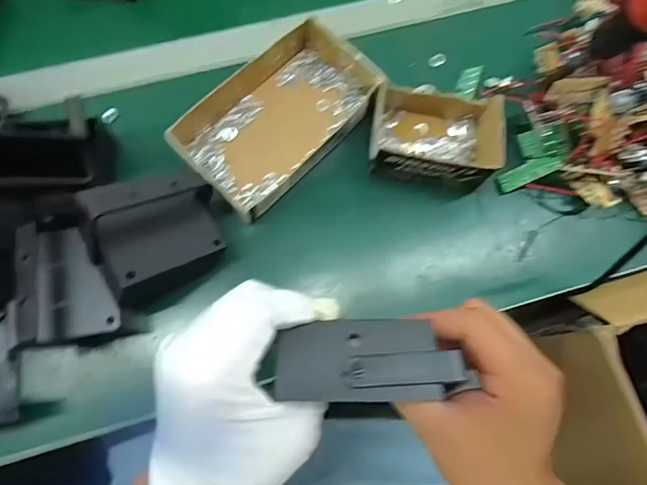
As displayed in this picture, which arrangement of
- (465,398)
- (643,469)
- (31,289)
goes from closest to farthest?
(465,398)
(31,289)
(643,469)

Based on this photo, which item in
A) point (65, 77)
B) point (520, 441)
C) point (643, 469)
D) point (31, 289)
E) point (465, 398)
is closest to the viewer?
point (520, 441)

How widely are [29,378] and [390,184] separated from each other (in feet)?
1.121

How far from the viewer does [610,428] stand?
37.2 centimetres

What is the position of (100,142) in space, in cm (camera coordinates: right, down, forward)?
(-18.8, -8.4, 34.4)

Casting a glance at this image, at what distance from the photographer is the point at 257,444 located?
0.204 m

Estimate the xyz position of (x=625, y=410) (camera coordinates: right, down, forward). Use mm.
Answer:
(242, 135, 358)

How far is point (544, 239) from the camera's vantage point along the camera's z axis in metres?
0.388

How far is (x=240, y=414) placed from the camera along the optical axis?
0.199 meters

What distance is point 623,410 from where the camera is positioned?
35.9cm

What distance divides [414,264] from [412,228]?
0.033 m

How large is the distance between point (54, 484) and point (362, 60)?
0.656 meters

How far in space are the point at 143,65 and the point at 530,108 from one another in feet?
1.298

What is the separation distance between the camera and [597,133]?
1.200ft

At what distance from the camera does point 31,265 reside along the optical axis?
285 mm

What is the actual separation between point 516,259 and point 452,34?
235 mm

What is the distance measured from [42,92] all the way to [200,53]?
0.180 m

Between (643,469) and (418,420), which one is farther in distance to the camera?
(643,469)

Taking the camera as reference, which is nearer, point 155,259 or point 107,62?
point 155,259

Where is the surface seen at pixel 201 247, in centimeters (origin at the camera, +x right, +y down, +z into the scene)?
(-9.5, 0.4, 32.1)

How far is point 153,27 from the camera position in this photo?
0.625 meters

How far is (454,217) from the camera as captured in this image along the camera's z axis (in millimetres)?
383

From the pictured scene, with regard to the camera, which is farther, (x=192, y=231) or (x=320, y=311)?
(x=192, y=231)
